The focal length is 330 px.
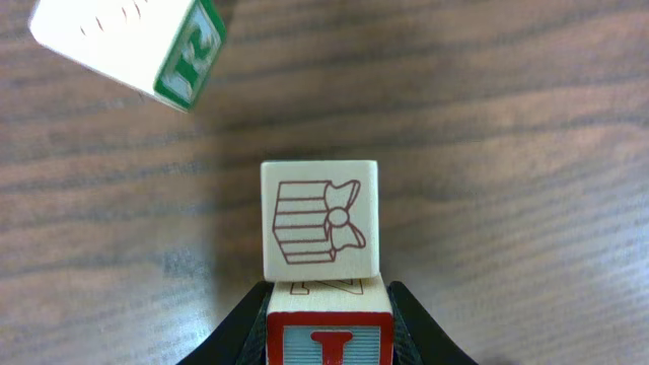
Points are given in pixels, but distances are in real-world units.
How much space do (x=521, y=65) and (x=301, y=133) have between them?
8.3 centimetres

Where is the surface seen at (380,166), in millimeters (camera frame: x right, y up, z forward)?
(18, 6, 114)

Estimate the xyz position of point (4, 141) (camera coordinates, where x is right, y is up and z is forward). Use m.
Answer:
(-0.102, 0.013, 0.103)

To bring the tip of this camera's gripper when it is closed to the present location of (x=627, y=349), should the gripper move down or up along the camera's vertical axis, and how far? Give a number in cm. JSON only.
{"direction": "down", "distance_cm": 2.9}

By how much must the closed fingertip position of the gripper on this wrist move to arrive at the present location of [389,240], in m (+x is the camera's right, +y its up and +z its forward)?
(0.023, 0.014, 0.019)

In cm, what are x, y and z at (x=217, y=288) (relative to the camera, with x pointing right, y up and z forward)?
(-3.7, -3.5, 11.0)

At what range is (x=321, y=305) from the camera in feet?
0.25

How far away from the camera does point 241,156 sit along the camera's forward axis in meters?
0.11

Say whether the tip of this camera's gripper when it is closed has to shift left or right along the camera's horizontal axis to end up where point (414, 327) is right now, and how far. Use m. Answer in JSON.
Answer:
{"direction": "right", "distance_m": 0.019}

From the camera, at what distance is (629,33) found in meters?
0.12

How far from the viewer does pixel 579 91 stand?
0.393ft

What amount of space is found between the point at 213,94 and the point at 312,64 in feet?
0.11

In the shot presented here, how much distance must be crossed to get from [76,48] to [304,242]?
0.07m

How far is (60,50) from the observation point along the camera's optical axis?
0.08 metres

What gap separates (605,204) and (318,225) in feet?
0.37

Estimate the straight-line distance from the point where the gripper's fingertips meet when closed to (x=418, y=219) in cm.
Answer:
4.4

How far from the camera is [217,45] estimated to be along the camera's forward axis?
0.340 ft

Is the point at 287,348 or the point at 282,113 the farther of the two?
the point at 282,113

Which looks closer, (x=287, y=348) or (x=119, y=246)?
(x=287, y=348)

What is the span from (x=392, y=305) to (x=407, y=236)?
0.04 metres

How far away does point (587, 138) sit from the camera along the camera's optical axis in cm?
12.1

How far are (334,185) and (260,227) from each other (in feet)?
0.13

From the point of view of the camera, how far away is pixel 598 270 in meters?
0.12

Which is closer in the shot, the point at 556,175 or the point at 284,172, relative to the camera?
the point at 284,172

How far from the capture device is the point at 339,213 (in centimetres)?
8.2
